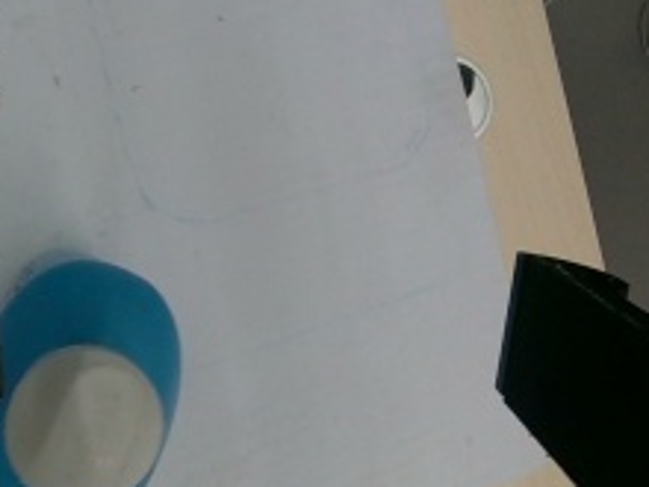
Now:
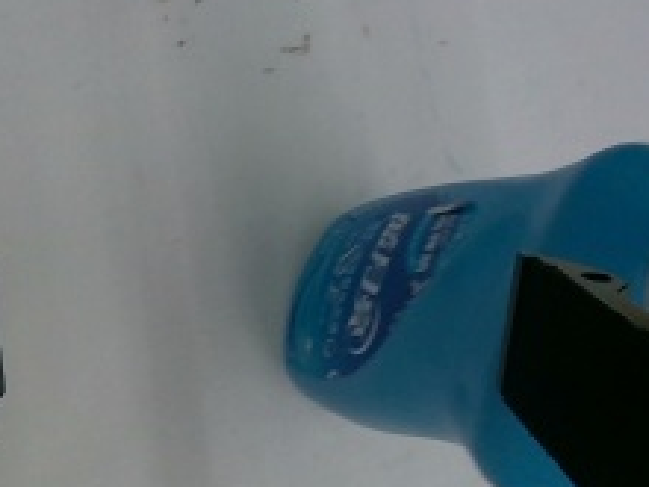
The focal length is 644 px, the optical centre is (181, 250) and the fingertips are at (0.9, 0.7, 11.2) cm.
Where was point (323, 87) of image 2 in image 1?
[15, 137]
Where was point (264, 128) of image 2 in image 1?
out of view
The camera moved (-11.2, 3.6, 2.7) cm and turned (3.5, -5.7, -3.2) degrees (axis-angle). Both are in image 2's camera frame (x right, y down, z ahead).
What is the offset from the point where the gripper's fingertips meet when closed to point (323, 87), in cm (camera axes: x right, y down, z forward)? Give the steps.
Match in image 1: (15, 137)
Lens distortion: small
Corrected for the turn = (15, 137) rotated by (-3.5, 5.7, 3.2) degrees = (88, 172)
Parallax in x = 88 - 323 = -235 px
Pixels from centre = 88 - 181 = -93 px
Depth = (focal length * move right - pixels from centre * move ahead) / parallax = (644 * (-11.2) - (-93) * 2.7) / (-235) = (-7212.8 - (-251.1)) / (-235) = -6961.7 / (-235) = 29.6 cm
Right of the camera = (x - centre x) * depth / focal length = (323 - 181) * 29.6 / 644 = 6.5 cm
Down from the camera = (y - centre y) * depth / focal length = (87 - 250) * 29.6 / 644 = -7.5 cm
Offset = (right, down, depth) - fingertips = (6.5, -7.5, 29.6) - (0.9, 0.7, 11.2) = (5.6, -8.2, 18.4) cm
Between the fingers? no
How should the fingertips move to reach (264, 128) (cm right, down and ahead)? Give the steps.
Match in image 1: out of view, so can't triangulate
Depth ~ 29.0 cm
Right of the camera = (x - centre x) * depth / focal length = (264 - 181) * 29.0 / 644 = 3.7 cm
Down from the camera = (y - centre y) * depth / focal length = (128 - 250) * 29.0 / 644 = -5.5 cm
Offset = (right, down, depth) - fingertips = (3.7, -5.5, 29.0) - (0.9, 0.7, 11.2) = (2.8, -6.2, 17.8) cm
Between the fingers? no
